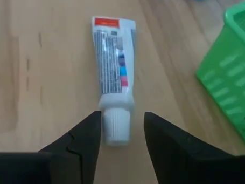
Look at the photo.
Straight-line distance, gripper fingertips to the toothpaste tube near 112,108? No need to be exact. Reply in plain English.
The toothpaste tube near 112,108 lies roughly 13 mm from the fingertips.
